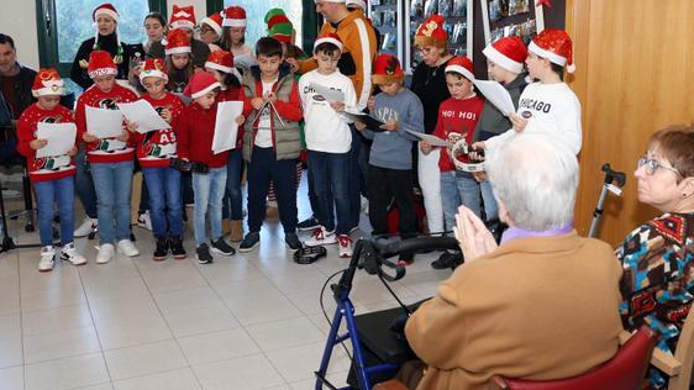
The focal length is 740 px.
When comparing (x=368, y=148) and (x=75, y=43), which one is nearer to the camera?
(x=368, y=148)

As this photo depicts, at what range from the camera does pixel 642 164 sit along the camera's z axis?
230 centimetres

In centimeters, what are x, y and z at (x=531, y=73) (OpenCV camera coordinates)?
(103, -68, 404)

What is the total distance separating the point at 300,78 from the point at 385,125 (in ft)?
2.52

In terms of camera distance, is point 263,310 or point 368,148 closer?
point 263,310

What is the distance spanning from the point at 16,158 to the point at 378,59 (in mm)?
2930

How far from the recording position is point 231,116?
482 cm

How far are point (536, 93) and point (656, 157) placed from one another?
1726mm

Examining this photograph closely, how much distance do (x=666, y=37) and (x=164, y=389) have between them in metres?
3.38

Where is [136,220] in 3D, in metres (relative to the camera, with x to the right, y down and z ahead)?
(-1.68, 0.20, 6.02)

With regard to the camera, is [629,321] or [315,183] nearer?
[629,321]

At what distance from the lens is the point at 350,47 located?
5.30 metres

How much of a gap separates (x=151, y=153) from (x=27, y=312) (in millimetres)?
1227

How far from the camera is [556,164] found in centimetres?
168

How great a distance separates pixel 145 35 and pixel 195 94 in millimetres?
3479

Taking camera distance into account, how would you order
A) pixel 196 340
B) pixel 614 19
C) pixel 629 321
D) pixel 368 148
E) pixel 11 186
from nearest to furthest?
pixel 629 321, pixel 196 340, pixel 614 19, pixel 368 148, pixel 11 186

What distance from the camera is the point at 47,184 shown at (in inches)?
189

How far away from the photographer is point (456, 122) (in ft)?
15.1

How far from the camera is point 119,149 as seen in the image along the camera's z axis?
4.83 m

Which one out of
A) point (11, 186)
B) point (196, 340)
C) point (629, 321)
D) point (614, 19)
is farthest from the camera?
point (11, 186)

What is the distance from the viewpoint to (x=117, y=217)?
516 centimetres

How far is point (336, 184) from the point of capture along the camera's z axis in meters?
5.05

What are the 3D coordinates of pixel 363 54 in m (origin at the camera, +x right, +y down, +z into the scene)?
(0.12, -1.01, 5.27)
